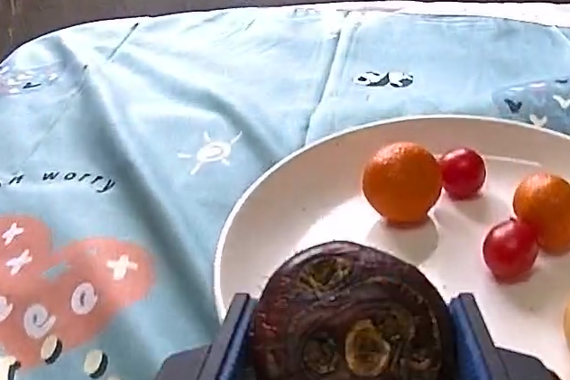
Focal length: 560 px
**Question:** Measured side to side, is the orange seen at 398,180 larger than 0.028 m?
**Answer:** yes

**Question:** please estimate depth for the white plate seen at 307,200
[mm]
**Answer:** around 329 mm

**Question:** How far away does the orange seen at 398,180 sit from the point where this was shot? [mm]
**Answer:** around 310 mm

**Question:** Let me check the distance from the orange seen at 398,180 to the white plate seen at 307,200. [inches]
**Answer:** around 2.2 in

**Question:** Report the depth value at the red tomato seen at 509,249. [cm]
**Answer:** around 27.5 cm

